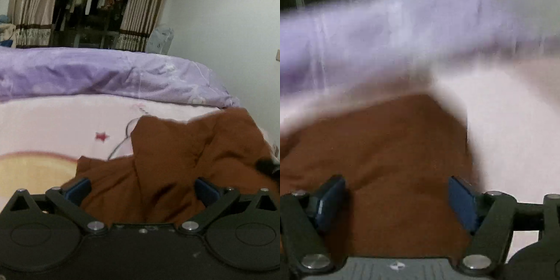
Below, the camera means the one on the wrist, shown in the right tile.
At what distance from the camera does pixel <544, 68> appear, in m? It's 0.455 m away.
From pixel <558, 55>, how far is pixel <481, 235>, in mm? 549 mm or so.
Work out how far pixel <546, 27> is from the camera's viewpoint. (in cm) About 56.4 cm from the camera.
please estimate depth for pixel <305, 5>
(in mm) It's about 2463 mm away.
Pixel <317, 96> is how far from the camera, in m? Somewhere near 0.447 m.
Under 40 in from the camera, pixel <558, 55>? Yes
